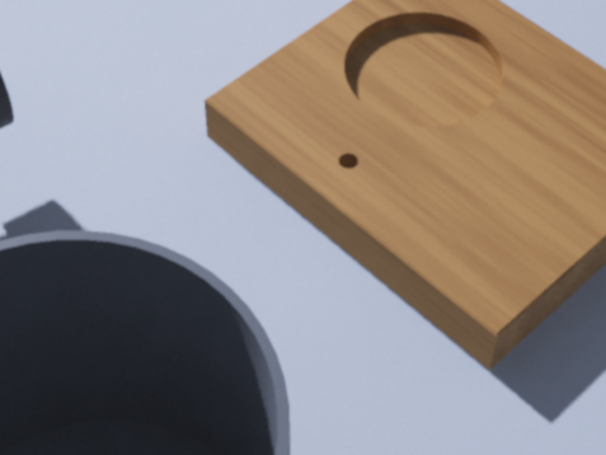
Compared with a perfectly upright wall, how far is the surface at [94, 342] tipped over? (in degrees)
0 deg.

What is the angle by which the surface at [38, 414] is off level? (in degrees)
89 deg.

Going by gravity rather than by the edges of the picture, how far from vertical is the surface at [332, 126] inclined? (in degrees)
90 deg.

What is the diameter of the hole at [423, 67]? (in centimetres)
4 cm.

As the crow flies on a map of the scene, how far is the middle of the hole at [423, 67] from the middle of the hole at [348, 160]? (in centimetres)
4 cm.

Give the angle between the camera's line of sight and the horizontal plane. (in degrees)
53 deg.

